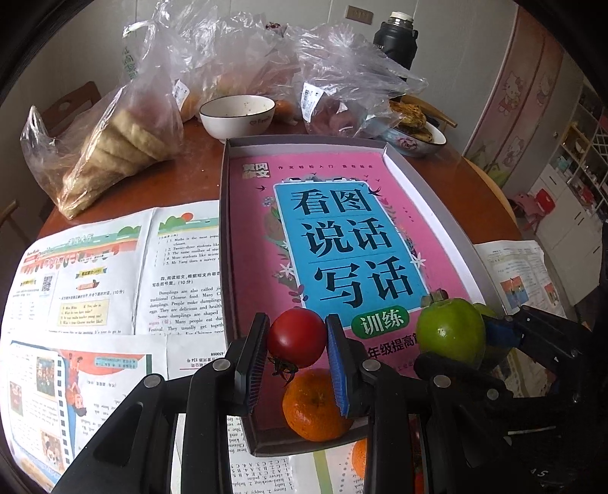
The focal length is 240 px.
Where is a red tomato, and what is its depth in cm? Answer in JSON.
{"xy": [298, 333], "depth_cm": 10.5}
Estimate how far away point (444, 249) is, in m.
0.225
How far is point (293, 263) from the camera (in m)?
0.190
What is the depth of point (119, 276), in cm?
17.3
